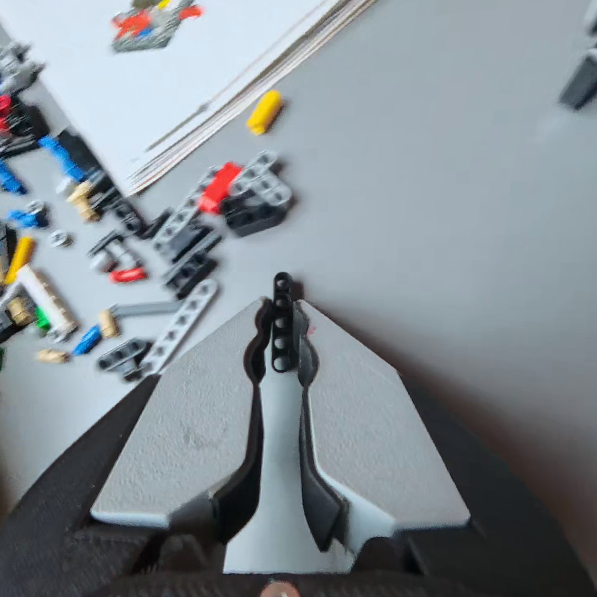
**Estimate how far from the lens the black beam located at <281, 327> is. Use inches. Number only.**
5.9

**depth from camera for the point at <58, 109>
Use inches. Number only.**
7.8

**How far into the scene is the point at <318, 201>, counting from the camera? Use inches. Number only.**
6.5

